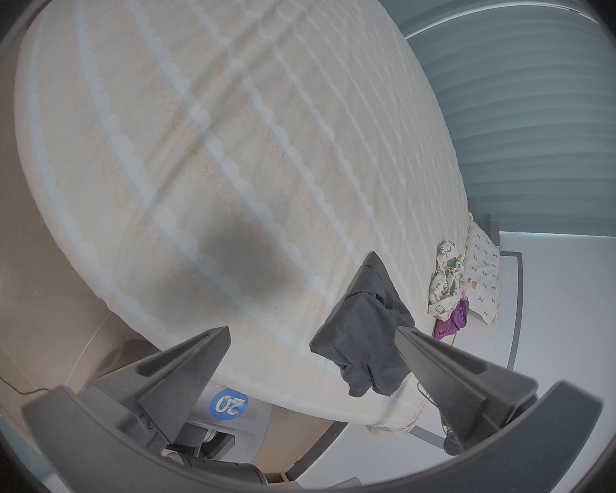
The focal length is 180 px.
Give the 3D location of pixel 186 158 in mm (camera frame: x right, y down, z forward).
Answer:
(-110, -78, 134)

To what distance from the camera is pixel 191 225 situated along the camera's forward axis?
0.466 feet

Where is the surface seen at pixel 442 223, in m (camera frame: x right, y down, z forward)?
(0.506, -0.087, 0.580)

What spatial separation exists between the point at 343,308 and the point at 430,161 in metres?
0.589

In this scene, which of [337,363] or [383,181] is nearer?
[337,363]

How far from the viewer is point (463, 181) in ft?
3.974

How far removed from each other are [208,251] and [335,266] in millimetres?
163

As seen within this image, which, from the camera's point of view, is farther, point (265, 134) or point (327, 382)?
point (327, 382)

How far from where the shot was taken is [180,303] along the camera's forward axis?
137mm

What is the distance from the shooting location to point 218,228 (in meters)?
0.157

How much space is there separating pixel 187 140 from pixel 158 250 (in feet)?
0.335

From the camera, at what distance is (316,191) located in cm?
22.5

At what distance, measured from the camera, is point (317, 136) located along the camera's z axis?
0.726 feet

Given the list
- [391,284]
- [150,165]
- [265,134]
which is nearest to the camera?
[150,165]

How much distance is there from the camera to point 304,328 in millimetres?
220

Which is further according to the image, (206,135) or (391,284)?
(391,284)

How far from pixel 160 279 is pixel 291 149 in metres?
0.193

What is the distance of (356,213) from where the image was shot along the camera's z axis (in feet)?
0.894

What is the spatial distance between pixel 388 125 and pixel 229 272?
0.423 m

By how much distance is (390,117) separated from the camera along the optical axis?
340 millimetres

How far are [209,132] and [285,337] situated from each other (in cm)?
23.7

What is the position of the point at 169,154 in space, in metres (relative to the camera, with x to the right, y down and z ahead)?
(-0.122, -0.081, 0.124)

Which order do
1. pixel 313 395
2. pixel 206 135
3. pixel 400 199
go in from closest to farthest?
pixel 206 135 < pixel 313 395 < pixel 400 199
